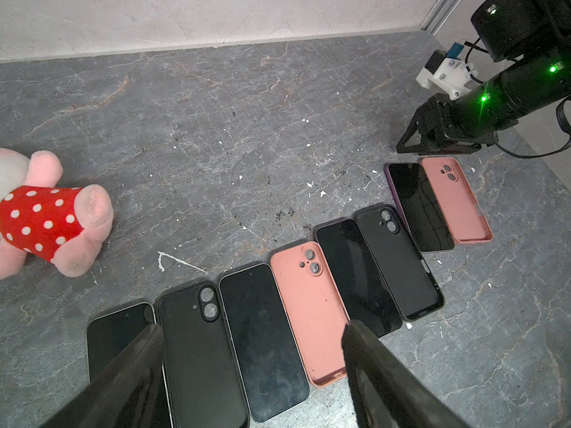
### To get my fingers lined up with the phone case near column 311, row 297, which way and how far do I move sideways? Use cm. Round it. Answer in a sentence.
The lateral move that lines the hand up with the phone case near column 311, row 297 is 7 cm right.

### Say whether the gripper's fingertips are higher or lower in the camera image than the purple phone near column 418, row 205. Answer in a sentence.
The gripper's fingertips are lower in the camera image.

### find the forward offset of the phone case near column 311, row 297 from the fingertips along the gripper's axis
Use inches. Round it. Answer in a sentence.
Along the tool axis, the phone case near column 311, row 297 sits beyond the tool tip by 6 in.

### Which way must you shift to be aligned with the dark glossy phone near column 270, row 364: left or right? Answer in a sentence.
Relative to the gripper, the dark glossy phone near column 270, row 364 is on the right.

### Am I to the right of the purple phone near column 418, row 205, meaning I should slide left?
no

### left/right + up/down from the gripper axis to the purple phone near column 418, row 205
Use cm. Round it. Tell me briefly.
Go 27 cm right and 9 cm down.

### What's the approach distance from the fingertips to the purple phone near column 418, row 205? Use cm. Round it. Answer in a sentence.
Counting only the direction the gripper points, the purple phone near column 418, row 205 is ahead of the jaw tips by 29 cm.

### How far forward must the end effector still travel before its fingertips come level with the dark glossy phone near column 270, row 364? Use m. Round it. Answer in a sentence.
For the fingertips to be even with the dark glossy phone near column 270, row 364, the arm must advance 0.10 m.

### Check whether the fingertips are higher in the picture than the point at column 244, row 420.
Yes.

